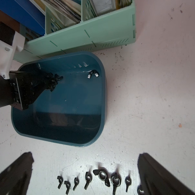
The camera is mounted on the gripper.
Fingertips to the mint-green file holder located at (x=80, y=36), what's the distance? About 20.7 centimeters straight-line.
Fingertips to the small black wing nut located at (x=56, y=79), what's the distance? About 24.7 centimeters straight-line.
